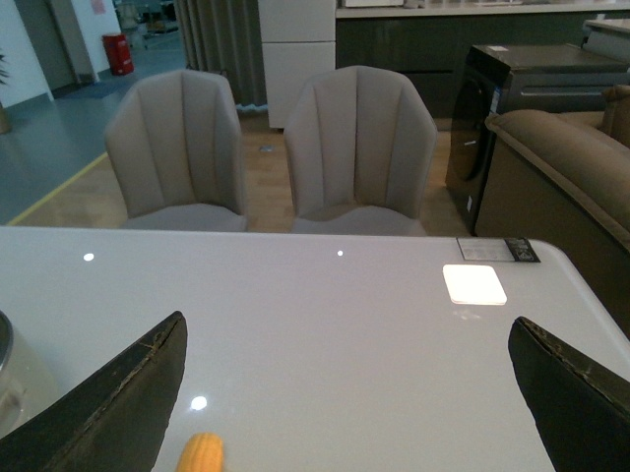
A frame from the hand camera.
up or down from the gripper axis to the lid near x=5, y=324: Down.
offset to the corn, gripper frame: Left: 117 millimetres, down: 297 millimetres, forward: 143 millimetres.
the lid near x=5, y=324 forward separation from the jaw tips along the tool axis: 220 millimetres.
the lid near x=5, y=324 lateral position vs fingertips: Left: 322 millimetres.
